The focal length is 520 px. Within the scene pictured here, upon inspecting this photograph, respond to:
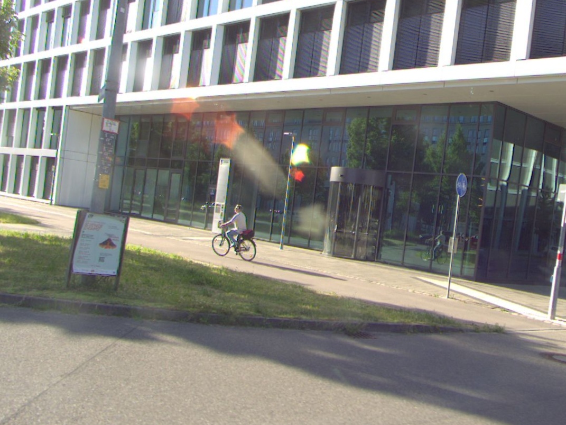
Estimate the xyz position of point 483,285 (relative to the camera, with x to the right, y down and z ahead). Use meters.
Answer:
(6.99, 2.43, 17.26)

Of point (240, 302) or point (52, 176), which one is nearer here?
point (240, 302)

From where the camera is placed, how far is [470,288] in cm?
1552

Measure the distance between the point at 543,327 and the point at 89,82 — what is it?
109ft

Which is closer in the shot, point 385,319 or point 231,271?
point 385,319

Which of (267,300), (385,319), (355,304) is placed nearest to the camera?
(385,319)

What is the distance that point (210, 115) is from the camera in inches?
1250

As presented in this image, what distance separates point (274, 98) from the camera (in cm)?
2372

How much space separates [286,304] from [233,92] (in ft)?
58.2

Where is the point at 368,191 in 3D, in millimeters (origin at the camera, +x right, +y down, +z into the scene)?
(4366, -1043, 26195)

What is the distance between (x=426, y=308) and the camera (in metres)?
11.5

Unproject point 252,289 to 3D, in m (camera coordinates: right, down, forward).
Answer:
(-0.60, 1.55, 11.09)

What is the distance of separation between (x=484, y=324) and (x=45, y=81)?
40.0 m

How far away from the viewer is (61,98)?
39.6 meters

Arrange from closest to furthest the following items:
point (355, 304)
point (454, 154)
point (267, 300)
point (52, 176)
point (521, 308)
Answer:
1. point (267, 300)
2. point (355, 304)
3. point (521, 308)
4. point (52, 176)
5. point (454, 154)

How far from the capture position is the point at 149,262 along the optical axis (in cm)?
1289

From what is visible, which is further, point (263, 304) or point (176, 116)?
point (176, 116)

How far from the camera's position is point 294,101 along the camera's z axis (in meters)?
23.7

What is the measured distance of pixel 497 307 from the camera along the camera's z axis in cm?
1253

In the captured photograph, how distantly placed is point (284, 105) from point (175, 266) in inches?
545

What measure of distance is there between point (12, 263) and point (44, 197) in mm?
32796

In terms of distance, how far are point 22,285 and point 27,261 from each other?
2.59 m

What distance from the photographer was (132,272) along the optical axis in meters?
11.1
